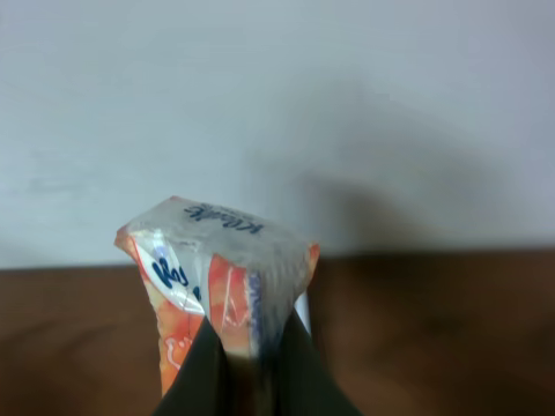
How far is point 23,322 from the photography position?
1.374ft

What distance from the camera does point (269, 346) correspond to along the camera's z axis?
2.94 inches

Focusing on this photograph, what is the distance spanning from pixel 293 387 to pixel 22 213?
39.1 cm

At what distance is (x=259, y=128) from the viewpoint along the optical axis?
0.263 meters

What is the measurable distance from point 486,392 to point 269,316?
31.1 cm

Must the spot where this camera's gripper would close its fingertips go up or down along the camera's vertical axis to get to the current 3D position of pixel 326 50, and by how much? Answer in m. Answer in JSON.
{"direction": "up", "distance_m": 0.124}

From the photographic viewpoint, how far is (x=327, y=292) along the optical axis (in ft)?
1.242

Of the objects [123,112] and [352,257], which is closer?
[123,112]

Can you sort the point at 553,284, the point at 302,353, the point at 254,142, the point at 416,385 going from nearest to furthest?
the point at 302,353 → the point at 254,142 → the point at 416,385 → the point at 553,284

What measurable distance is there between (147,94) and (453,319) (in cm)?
31.4

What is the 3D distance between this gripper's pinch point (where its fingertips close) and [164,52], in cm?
18.2

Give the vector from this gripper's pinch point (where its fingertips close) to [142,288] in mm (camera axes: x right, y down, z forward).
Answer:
(-145, 58, 323)

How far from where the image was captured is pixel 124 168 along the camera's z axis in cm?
29.6

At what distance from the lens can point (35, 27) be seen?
0.199 m

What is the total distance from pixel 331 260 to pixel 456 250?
0.395 feet

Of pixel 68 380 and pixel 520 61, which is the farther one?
pixel 68 380

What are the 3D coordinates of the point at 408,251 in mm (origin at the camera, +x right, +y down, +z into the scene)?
(131, 43, 390)

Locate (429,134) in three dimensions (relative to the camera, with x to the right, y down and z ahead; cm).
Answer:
(10.4, -5.1, 26.8)

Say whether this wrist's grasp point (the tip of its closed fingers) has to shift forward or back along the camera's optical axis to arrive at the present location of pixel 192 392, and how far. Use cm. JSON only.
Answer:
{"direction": "back", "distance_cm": 3.7}

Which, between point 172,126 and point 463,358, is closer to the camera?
point 172,126

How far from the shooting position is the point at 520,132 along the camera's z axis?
0.874 ft

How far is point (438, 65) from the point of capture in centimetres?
22.4

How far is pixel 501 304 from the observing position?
1.134 ft

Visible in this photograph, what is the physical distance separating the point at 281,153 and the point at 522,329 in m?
0.251

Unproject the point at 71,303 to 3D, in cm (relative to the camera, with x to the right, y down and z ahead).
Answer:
(-24.5, 11.3, 42.3)

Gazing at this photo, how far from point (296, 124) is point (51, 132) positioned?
181 mm

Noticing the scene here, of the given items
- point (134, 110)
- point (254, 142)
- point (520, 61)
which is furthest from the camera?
point (254, 142)
